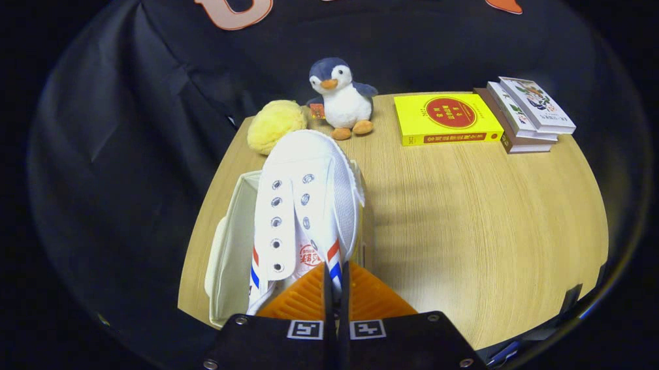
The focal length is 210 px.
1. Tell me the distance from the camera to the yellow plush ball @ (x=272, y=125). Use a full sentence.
In camera coordinates, the yellow plush ball @ (x=272, y=125) has a depth of 49.4cm.
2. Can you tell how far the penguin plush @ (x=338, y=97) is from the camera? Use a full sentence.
The penguin plush @ (x=338, y=97) lies at roughly 46.4cm from the camera.
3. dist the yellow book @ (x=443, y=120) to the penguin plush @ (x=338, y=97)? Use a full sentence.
A straight line from the yellow book @ (x=443, y=120) to the penguin plush @ (x=338, y=97) would be 26.3cm long.
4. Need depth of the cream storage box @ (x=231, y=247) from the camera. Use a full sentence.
The estimated depth of the cream storage box @ (x=231, y=247) from the camera is 27.9cm.
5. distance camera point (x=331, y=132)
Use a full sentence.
Along the camera's viewing axis, point (x=331, y=132) is 56.6cm out.
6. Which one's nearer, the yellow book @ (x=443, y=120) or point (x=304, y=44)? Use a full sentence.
Between point (x=304, y=44) and the yellow book @ (x=443, y=120), the nearer to the camera turns out to be the yellow book @ (x=443, y=120).
